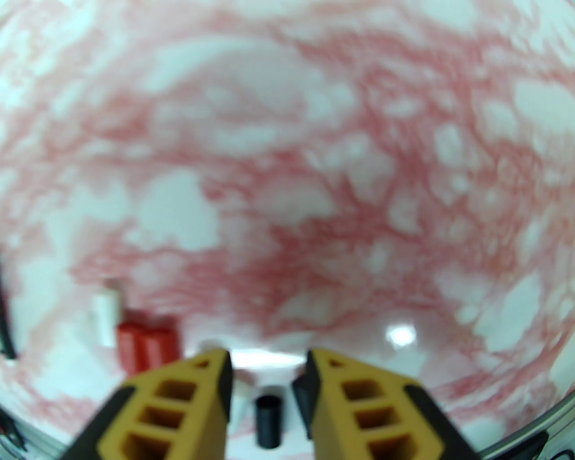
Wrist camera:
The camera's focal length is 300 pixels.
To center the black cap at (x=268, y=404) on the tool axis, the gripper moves 0.1 inches left and 2.2 inches down.
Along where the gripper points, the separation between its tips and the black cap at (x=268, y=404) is 0.5 inches.
